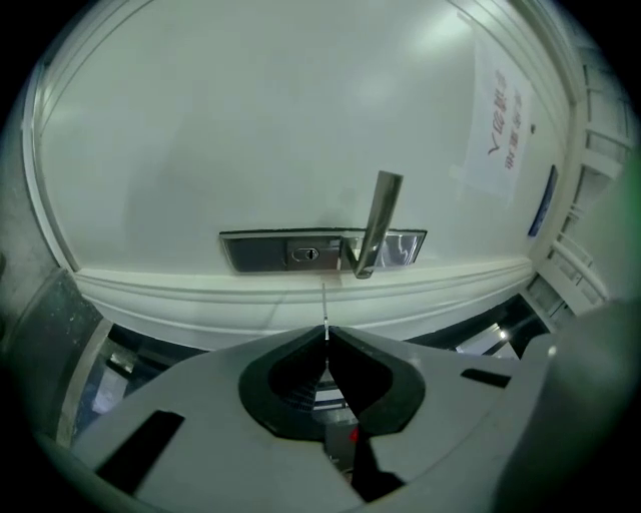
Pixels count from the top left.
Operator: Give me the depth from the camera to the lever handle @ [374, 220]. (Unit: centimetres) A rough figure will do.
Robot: approx. 15 centimetres
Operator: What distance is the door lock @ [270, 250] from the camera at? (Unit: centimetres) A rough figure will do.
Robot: approx. 21 centimetres
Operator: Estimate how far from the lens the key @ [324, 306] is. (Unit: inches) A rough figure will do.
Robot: approx. 10 inches
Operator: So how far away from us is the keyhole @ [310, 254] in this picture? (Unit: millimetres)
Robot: approx. 222 millimetres
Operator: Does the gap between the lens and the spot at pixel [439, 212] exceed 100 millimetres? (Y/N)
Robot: Y
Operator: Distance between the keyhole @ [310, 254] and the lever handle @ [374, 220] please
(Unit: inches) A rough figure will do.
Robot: approx. 4 inches
